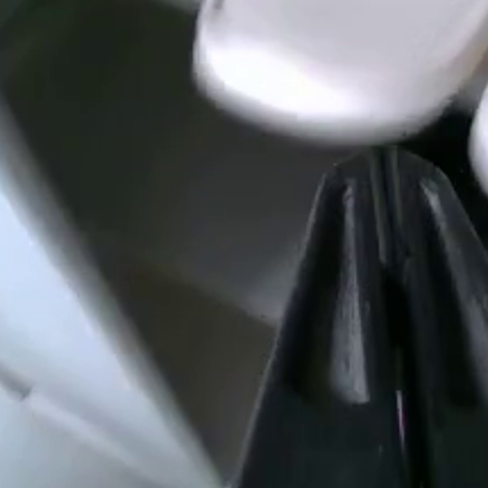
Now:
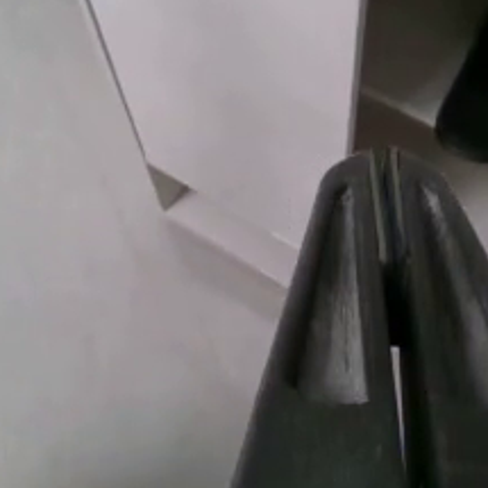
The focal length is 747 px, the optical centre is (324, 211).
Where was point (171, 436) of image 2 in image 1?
out of view
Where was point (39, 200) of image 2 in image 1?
out of view
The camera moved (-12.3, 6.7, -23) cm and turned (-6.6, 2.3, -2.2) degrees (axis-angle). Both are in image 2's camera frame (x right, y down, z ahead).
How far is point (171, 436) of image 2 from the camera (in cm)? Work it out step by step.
Same point in image 1: out of view, so can't triangulate
Depth by eye ≈ 96.8 cm
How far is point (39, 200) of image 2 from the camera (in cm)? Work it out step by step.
Same point in image 1: out of view, so can't triangulate
Depth by eye ≈ 106.8 cm
